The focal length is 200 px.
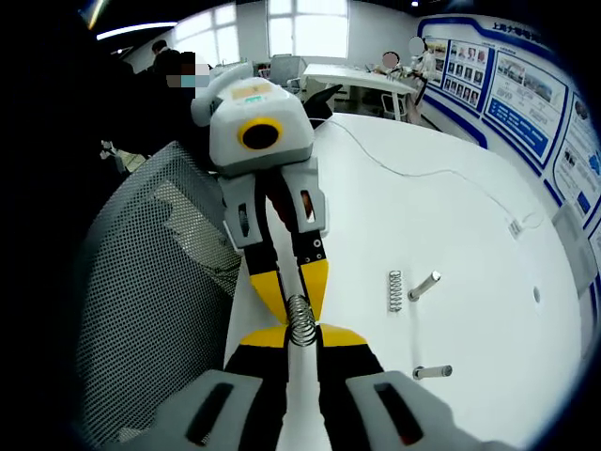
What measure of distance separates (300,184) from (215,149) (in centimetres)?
7.1

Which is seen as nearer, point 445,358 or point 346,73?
point 445,358

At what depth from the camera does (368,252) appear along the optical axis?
0.848ft

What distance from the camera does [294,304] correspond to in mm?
139

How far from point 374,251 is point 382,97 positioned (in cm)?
229.3

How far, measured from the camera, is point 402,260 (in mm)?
249

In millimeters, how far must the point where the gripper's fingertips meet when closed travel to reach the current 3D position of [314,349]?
85

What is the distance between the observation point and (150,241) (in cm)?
16.2

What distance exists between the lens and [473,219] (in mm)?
299

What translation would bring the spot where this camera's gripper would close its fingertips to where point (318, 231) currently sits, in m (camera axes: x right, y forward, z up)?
(0.007, 0.022, 0.062)

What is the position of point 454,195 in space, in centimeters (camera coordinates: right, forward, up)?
(32.9, 34.0, 8.1)

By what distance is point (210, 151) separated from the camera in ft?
0.391

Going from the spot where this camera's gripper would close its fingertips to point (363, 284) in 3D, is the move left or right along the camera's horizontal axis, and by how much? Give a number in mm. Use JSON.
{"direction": "right", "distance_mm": 69}

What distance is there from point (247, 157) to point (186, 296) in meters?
0.170

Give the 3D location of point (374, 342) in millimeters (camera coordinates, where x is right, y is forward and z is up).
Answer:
(77, 186, -122)

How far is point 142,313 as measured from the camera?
0.136 metres

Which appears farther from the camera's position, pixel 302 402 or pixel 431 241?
pixel 431 241

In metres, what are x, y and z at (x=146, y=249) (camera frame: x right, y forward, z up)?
(-0.162, 0.156, -0.017)

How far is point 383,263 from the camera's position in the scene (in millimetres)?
247

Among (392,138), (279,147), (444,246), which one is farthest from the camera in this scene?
(392,138)

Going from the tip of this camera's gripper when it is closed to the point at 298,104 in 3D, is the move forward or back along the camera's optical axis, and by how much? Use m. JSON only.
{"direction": "back", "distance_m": 0.023}

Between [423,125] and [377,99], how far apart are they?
141.2 cm

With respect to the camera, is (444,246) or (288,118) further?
(444,246)

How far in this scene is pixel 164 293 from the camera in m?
0.166

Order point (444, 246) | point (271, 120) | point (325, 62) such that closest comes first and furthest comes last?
point (271, 120) < point (444, 246) < point (325, 62)

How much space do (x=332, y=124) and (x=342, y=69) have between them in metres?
2.328

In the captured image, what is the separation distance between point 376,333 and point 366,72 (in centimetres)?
300.4
